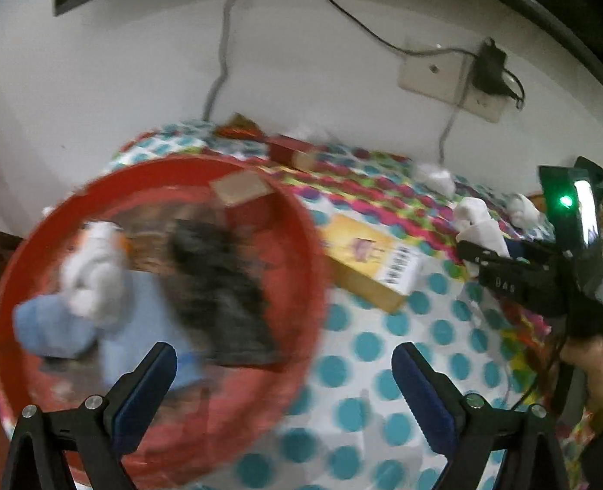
Where in the image do you see a white sock, and how far from the camera (in metres)?
Answer:
x=97, y=274, 0.125 metres
What is the distance between pixel x=448, y=131 and the cardboard box near x=242, y=187, measured point to point? Tell me briefly.
Answer:
The real-world distance between pixel x=448, y=131 and the cardboard box near x=242, y=187 is approximately 0.328 metres.
